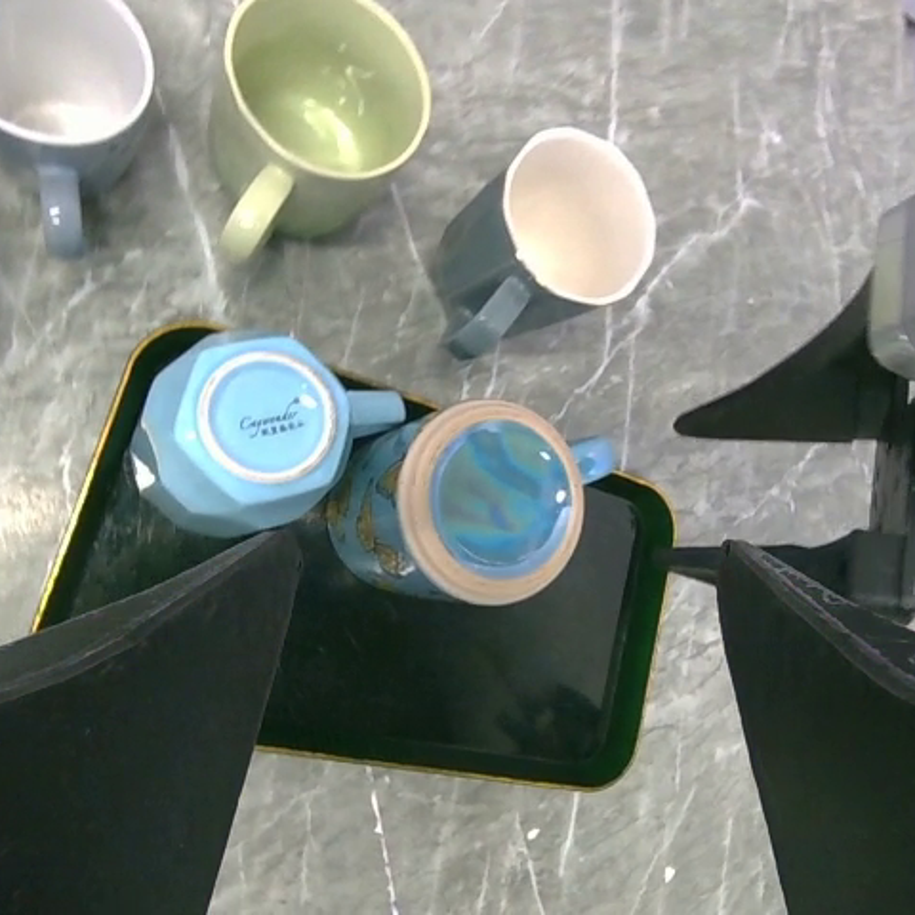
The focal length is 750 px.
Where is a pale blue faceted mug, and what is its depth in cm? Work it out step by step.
Position in the image: (250, 429)
Edges: (183, 355), (322, 497)
Apparent size = sqrt((322 - 183)^2 + (497 - 355)^2) = 199 px
Real size: about 6.9 cm
Depth = focal length * real size / apparent size = 750 * 6.9 / 199 = 26.0 cm
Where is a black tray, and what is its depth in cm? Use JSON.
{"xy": [498, 706], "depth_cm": 41.8}
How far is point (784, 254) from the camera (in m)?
0.572
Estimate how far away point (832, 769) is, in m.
0.090
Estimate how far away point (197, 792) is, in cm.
10.8
